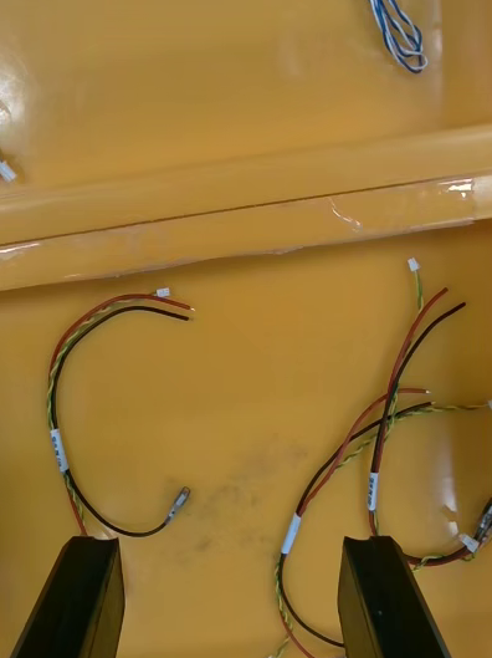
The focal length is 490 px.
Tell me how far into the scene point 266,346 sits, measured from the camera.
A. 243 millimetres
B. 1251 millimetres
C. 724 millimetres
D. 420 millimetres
A

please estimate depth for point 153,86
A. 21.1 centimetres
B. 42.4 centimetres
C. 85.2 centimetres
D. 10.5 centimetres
A

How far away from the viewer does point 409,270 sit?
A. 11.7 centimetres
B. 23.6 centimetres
B

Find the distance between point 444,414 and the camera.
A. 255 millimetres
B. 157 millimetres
A

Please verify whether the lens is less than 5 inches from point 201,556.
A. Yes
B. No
B

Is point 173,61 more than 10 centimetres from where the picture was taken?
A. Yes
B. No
A

